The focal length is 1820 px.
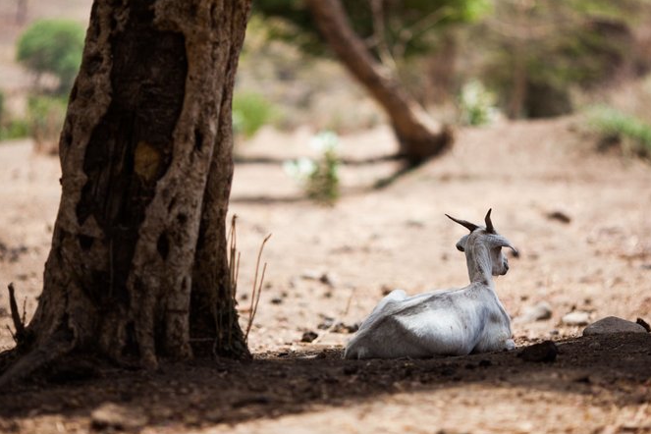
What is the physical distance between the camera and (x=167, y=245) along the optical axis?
8.27 metres

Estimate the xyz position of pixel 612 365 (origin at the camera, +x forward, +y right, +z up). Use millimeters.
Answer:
(8221, 1295, -672)

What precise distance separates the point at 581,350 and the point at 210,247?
1945mm

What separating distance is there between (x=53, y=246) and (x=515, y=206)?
14875mm

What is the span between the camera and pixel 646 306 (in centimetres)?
1338

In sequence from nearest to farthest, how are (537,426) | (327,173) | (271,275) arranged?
(537,426), (271,275), (327,173)

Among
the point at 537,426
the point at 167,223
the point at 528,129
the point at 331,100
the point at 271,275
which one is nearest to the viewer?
the point at 537,426

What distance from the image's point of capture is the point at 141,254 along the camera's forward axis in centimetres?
815

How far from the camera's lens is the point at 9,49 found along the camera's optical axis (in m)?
49.0

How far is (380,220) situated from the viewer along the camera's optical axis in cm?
2228

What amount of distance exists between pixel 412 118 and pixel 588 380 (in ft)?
72.6

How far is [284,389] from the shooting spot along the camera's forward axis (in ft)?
24.6

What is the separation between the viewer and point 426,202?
24457 mm

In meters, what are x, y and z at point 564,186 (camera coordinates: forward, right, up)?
(25.59, 3.36, 0.44)

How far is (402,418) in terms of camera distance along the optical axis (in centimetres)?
669

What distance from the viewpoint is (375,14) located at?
29.0 m

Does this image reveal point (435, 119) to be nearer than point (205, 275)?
No

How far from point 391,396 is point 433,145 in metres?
23.0

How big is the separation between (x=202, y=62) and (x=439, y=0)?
23559 mm

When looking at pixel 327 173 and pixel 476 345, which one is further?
pixel 327 173

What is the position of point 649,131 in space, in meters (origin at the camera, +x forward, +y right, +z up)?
(27.84, 4.96, 1.32)

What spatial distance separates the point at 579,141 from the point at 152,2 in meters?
21.1
